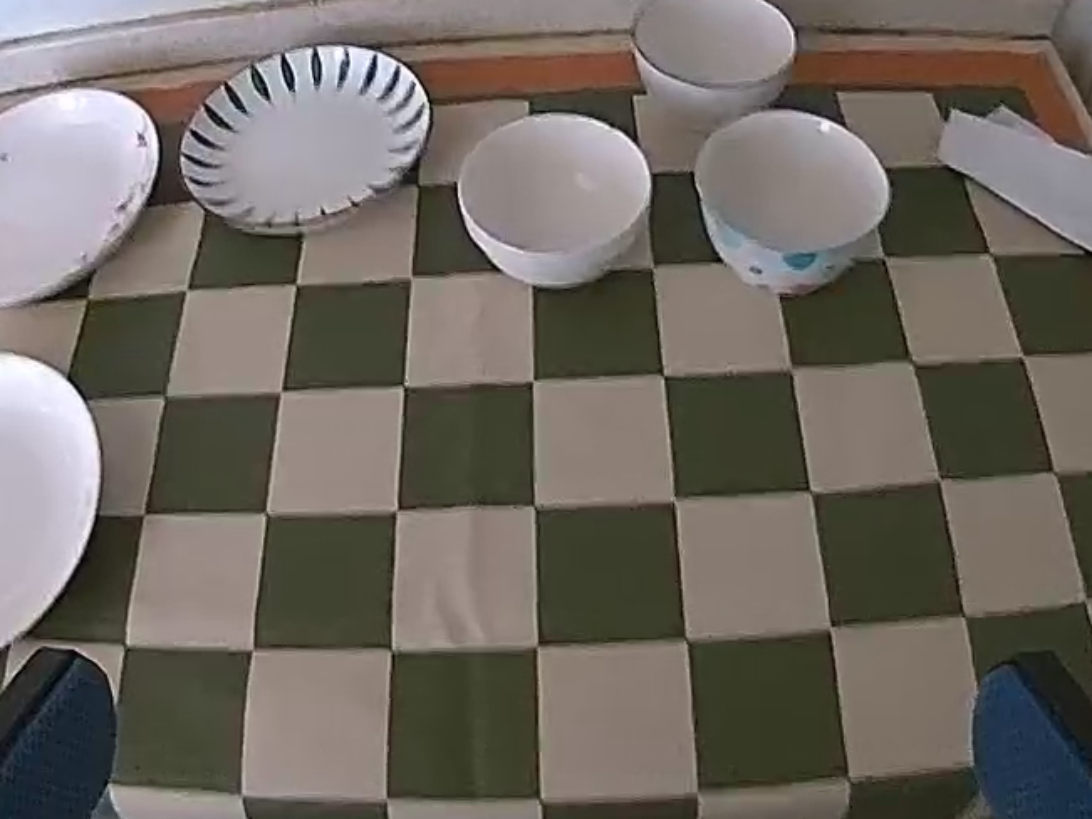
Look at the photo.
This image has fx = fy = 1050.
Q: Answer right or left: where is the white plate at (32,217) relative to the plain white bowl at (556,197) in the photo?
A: left
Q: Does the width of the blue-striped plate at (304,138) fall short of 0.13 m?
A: nope
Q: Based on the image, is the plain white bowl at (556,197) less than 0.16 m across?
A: yep
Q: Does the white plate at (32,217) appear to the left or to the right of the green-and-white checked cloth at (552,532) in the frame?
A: left
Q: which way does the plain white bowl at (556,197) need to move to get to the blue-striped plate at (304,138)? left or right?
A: left
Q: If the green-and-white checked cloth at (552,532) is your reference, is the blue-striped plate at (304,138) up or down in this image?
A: up
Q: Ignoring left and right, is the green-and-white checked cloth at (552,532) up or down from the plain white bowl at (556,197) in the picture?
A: down
